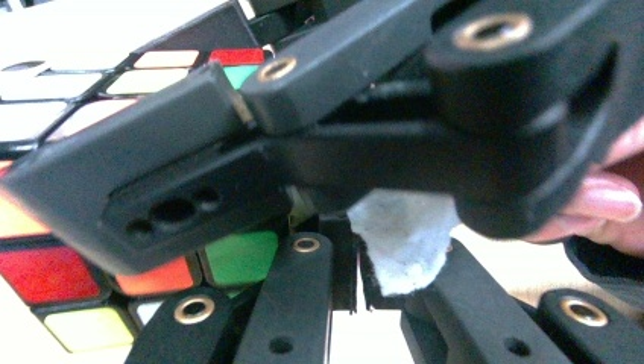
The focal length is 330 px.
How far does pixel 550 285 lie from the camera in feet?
0.663

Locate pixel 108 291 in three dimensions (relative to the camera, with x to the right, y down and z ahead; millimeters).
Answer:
(-40, 20, 61)

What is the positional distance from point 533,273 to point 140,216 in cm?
23.5

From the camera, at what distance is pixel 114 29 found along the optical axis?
1.114 ft

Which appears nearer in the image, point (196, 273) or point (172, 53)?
point (196, 273)

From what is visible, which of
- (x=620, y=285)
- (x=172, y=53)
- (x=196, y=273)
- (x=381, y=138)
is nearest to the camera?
(x=381, y=138)

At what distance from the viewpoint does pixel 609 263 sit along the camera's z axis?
0.110 metres

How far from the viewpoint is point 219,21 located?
0.276ft

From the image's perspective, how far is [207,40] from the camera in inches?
3.39

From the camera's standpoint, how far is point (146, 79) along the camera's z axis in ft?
0.218

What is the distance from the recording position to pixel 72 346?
2.73 inches

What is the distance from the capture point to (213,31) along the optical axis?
8.5cm

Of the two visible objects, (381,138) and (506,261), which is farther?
(506,261)

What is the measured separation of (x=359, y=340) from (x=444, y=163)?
158 millimetres

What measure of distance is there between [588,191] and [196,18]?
0.107 metres

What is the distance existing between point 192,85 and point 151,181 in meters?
0.012

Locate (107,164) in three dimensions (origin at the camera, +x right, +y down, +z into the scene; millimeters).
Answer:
(-24, -2, 36)

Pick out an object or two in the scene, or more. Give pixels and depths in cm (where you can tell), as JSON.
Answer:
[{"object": "small white wipe", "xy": [403, 243]}, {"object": "cube", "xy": [239, 257], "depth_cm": 6.1}]
